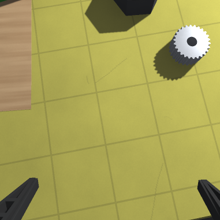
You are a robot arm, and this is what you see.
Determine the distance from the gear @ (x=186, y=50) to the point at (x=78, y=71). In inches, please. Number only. 3
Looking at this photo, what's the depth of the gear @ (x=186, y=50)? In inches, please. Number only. 6
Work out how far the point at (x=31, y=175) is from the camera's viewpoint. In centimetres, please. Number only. 15
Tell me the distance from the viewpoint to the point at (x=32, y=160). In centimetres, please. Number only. 15
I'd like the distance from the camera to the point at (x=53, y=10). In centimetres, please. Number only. 17
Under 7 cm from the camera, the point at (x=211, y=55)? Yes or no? No
